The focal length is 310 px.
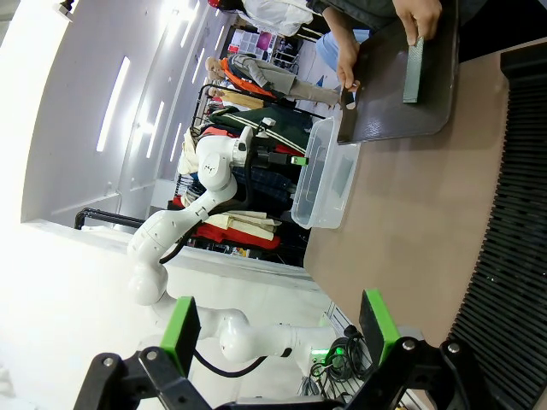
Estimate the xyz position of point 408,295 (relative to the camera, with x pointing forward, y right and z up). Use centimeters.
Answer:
(49.4, 24.4, -14.0)

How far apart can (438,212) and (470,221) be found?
78mm

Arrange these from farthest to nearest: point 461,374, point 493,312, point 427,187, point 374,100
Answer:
point 374,100
point 427,187
point 493,312
point 461,374

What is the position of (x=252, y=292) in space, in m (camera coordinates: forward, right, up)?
(1.025, -0.055, -0.262)

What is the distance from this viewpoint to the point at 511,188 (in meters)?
0.311

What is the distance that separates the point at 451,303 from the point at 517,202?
0.570ft

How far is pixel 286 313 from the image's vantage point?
104.3 cm

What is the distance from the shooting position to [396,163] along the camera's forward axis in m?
0.615

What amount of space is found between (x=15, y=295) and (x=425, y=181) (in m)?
1.432

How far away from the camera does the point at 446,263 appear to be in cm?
41.7

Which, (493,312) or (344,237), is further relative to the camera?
(344,237)

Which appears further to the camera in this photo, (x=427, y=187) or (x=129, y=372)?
(x=427, y=187)

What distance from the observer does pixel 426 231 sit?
1.582 ft

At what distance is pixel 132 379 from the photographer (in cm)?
8.8

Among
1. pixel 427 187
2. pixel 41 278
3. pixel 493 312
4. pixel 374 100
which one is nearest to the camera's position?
pixel 493 312

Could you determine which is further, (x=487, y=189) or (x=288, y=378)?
(x=288, y=378)

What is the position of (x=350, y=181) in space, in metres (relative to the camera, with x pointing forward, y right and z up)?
(0.806, 0.217, 0.088)

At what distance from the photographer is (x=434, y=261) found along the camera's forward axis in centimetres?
44.7

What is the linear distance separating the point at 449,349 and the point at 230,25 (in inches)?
220.51

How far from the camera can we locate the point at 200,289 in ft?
3.315

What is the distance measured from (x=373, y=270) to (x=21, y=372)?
4.884 ft

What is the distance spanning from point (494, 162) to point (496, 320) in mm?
210

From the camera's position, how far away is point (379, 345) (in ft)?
0.359
